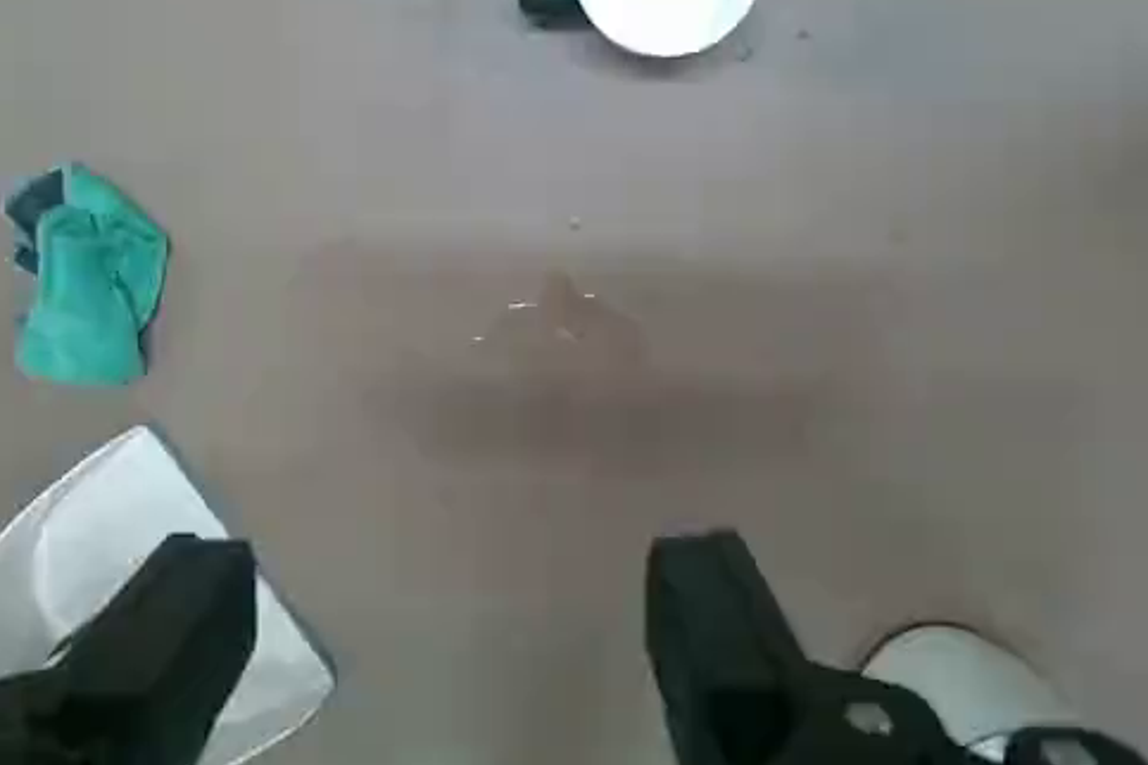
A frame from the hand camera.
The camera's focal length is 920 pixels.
the green cloth at (105, 250) estimated length - 12.5 centimeters
the green cloth at (105, 250) range from camera - 55.7 centimeters
